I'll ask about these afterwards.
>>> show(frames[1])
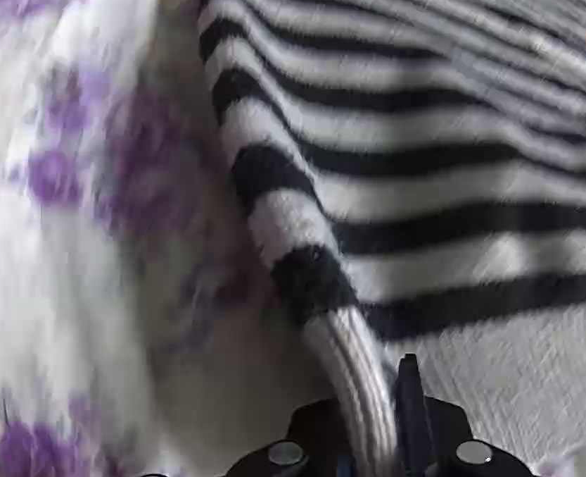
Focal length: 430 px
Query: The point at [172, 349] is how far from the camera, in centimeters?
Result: 12.7 centimeters
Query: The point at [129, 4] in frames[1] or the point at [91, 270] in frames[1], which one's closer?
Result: The point at [91, 270] in frames[1]
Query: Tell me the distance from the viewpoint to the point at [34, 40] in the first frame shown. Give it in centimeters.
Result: 13.2 centimeters
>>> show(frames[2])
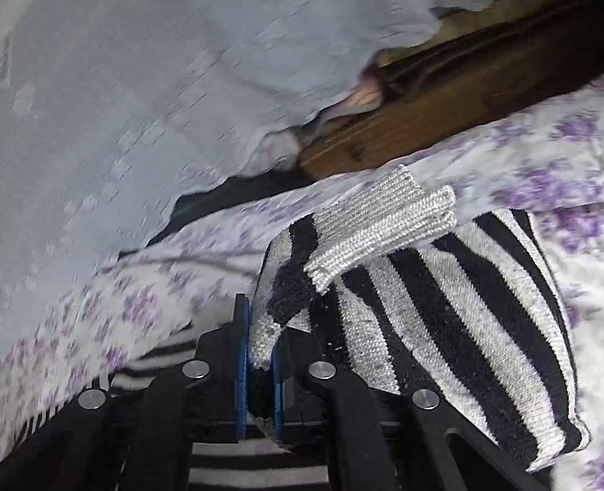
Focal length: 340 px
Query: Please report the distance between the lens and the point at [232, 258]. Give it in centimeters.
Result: 40.6 centimeters
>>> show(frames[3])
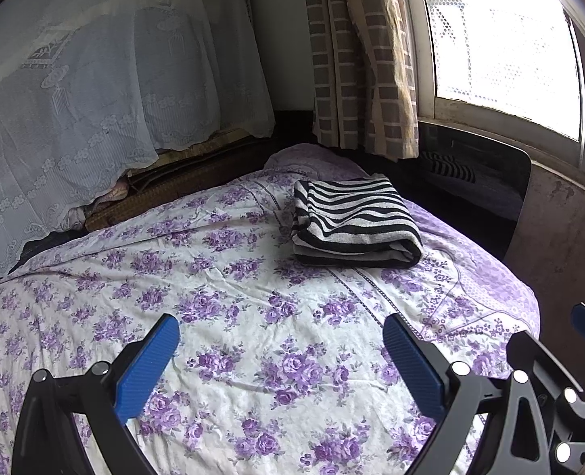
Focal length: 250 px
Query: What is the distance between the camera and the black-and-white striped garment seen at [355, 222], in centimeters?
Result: 35.6 centimeters
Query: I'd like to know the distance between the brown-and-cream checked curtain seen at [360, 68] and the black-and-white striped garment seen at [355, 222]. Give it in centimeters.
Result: 41.0 centimeters
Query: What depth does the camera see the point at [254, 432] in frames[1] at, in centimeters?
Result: 12.2 centimeters
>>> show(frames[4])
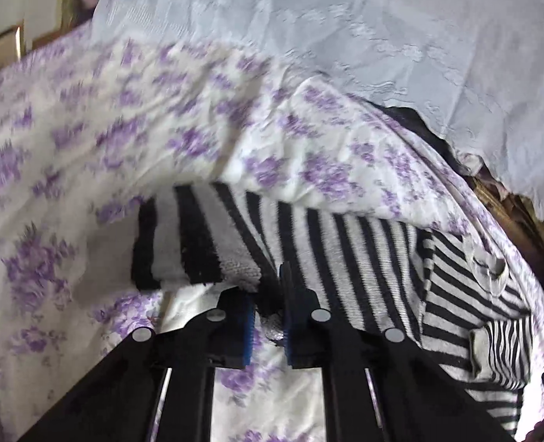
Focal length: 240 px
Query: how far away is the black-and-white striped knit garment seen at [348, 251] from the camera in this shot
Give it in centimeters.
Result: 19.4 centimeters
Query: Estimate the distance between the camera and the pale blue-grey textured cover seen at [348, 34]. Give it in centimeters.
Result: 37.8 centimeters
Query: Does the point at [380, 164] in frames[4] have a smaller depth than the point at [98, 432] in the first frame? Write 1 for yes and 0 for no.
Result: 0
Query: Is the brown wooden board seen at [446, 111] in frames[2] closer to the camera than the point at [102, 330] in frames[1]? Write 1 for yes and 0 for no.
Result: 0
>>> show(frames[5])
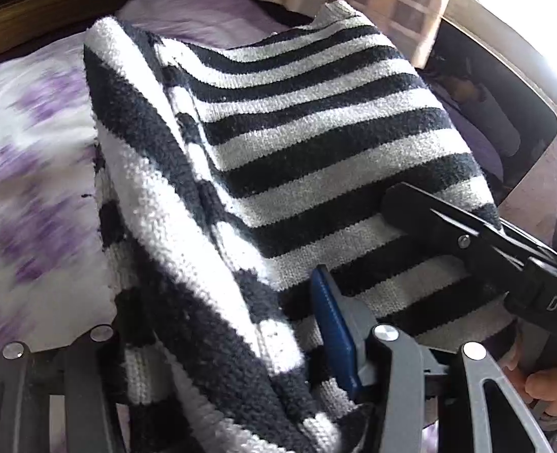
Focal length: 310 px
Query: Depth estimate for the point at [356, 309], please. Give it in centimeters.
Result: 9.7 centimeters
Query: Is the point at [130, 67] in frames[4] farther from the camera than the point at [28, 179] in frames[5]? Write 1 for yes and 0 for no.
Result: 1
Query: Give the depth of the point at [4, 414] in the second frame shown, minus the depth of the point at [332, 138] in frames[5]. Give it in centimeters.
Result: 29.6 centimeters
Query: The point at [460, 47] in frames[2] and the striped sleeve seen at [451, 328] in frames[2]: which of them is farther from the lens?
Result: The point at [460, 47] in frames[2]
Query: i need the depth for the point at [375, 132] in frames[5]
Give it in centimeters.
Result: 13.7 centimeters
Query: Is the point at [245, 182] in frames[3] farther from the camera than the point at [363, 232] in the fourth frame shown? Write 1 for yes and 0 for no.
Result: 1
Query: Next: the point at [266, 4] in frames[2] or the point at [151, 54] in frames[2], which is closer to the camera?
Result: The point at [266, 4] in frames[2]
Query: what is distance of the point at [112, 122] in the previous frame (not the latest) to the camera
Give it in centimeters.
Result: 21.3 centimeters
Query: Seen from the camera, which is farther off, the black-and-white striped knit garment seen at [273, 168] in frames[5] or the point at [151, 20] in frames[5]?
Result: The point at [151, 20] in frames[5]
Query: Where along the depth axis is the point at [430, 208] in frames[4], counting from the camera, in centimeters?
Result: 31.2 centimeters
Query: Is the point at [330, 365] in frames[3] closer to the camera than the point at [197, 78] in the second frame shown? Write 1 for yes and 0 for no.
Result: 1
